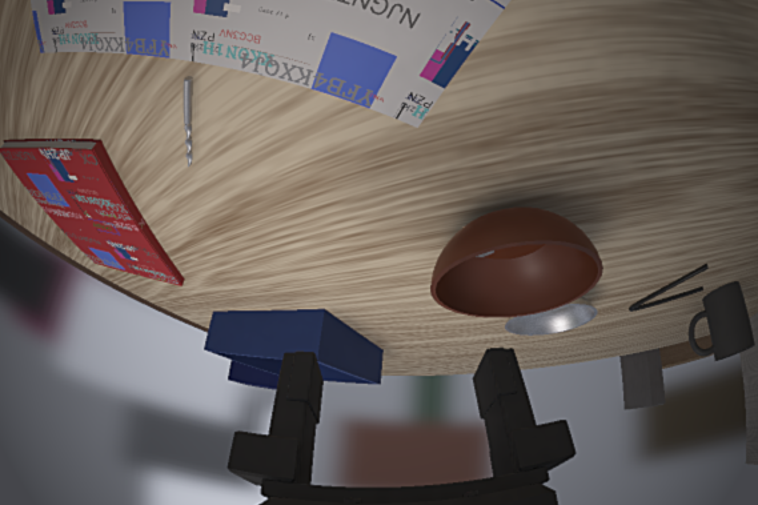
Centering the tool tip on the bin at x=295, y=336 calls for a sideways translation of 103 millimeters to the left.
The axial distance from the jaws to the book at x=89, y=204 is 91 millimeters.
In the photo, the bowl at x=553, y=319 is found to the right of the gripper.
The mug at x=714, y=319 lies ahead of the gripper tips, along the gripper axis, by 52 millimeters.
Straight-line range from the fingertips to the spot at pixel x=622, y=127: 150 millimeters.
